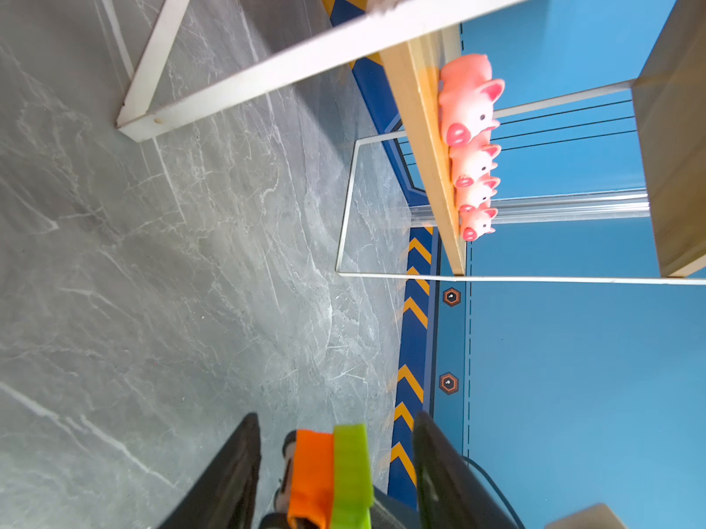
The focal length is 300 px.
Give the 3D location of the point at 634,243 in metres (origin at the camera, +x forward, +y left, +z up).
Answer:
(0.691, -0.625, 0.045)

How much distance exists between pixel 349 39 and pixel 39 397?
0.198 metres

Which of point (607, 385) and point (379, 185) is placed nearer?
point (379, 185)

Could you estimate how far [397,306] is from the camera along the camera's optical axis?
69.8 cm

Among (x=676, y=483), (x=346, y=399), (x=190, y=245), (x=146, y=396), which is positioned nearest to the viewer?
(x=146, y=396)

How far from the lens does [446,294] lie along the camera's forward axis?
790 mm

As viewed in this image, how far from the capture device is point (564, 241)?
736 mm

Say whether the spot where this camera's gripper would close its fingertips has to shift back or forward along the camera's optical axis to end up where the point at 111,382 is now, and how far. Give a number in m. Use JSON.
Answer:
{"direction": "forward", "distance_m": 0.064}

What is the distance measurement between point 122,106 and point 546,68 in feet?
1.803

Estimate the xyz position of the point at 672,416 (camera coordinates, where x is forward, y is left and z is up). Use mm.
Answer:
(603, -612, -273)

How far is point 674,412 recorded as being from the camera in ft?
1.980

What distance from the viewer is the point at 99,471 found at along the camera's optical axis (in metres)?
0.154

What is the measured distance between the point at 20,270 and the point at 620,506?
2.940 ft

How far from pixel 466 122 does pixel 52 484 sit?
0.872 ft

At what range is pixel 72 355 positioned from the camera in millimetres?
143

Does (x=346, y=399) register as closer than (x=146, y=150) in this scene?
No

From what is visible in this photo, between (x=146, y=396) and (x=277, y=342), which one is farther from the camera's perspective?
(x=277, y=342)

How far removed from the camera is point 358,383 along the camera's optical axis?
0.485 metres

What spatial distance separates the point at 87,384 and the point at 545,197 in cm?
87.8

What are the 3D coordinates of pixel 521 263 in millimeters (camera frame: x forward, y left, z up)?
(750, -413, 3)

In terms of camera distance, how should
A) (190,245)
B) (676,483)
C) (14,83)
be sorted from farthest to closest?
1. (676,483)
2. (190,245)
3. (14,83)

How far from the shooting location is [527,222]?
77.8 centimetres

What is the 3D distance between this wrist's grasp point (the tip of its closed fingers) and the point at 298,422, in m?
0.267

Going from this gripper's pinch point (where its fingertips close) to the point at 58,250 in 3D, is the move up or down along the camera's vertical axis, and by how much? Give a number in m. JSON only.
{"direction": "up", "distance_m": 0.055}

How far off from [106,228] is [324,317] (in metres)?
0.258

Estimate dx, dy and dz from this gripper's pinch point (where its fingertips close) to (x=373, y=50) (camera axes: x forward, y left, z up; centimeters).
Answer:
(0.7, -1.2, 11.9)

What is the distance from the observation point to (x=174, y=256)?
0.632ft
